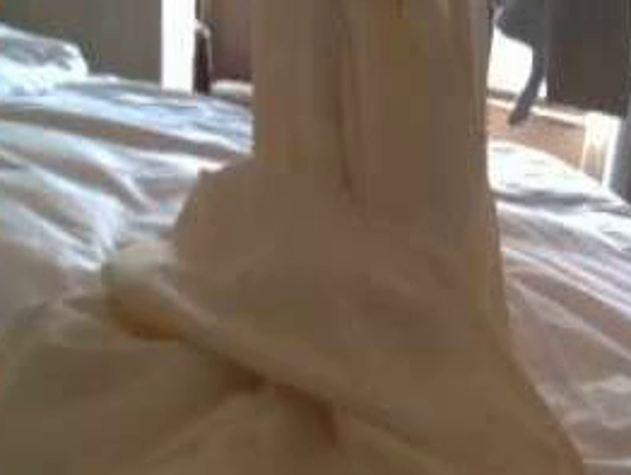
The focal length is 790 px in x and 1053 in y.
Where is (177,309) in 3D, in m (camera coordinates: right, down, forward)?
(-0.054, 0.022, 0.324)

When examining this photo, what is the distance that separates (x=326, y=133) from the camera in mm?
365

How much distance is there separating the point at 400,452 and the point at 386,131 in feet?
0.390

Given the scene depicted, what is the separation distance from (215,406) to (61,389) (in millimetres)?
58

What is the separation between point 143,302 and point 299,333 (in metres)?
0.065

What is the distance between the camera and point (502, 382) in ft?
1.004

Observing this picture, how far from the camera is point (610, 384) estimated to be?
22.72 inches

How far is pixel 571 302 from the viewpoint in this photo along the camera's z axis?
2.357 feet

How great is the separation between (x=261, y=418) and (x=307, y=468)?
0.076 feet

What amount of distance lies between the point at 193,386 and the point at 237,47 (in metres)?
3.395

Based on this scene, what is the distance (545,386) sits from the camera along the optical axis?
565mm

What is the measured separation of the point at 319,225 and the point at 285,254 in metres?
0.020

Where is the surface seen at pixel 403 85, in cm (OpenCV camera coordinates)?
(4.0, -5.0, 35.5)

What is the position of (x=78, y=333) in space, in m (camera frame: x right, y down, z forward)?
(-0.092, 0.030, 0.327)

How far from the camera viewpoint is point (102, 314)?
33.7cm

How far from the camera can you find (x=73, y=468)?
11.47 inches

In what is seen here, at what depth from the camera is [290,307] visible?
1.053ft

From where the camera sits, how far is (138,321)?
0.332 meters
